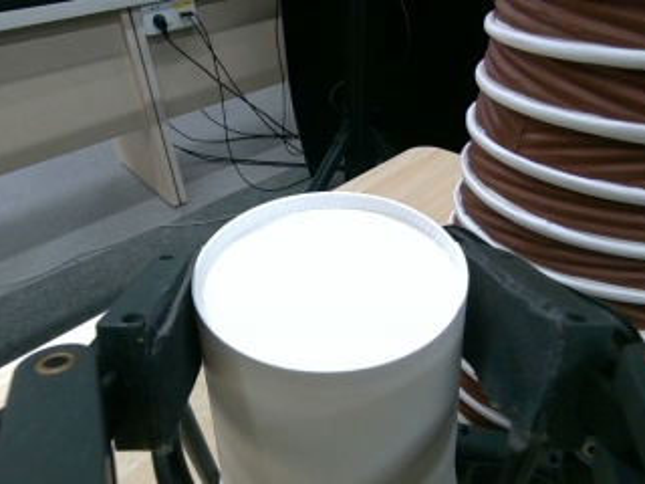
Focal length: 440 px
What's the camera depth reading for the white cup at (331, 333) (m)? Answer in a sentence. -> The camera is 0.08 metres from the white cup at (331, 333).
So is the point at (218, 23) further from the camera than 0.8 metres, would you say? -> Yes
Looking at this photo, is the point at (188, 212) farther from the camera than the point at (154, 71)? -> Yes
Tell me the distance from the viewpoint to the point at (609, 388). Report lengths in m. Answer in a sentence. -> I'd say 0.07 metres.
